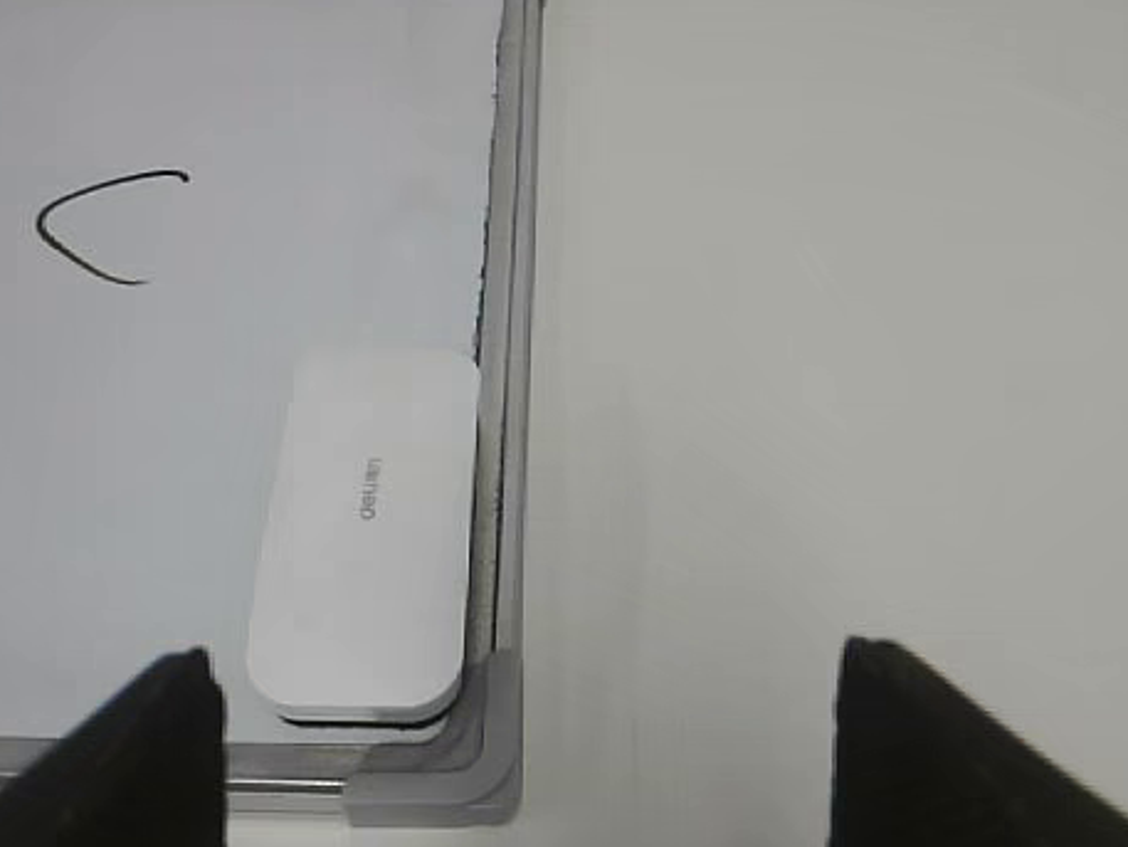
Input: How wide is the eraser from the gripper's point of view? Report lengths in centimeters.
Output: Around 6.2 centimetres.
Input: Camera-to-eraser range? Report lengths in centimeters.
Output: Around 35.9 centimetres.
